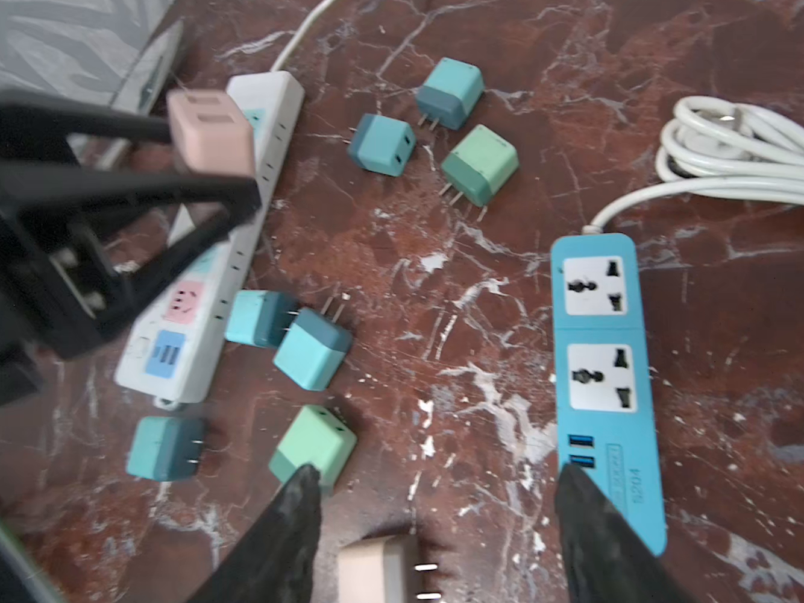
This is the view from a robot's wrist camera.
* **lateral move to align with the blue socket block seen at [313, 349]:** 0.091 m left
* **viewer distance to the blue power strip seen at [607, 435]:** 0.218 m
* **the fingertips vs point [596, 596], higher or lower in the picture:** higher
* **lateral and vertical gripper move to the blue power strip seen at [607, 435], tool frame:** 0.091 m right / 0.092 m down
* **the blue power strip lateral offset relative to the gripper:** 0.091 m right
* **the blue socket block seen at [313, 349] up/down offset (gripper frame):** 0.106 m down
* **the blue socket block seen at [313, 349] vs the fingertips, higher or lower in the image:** higher
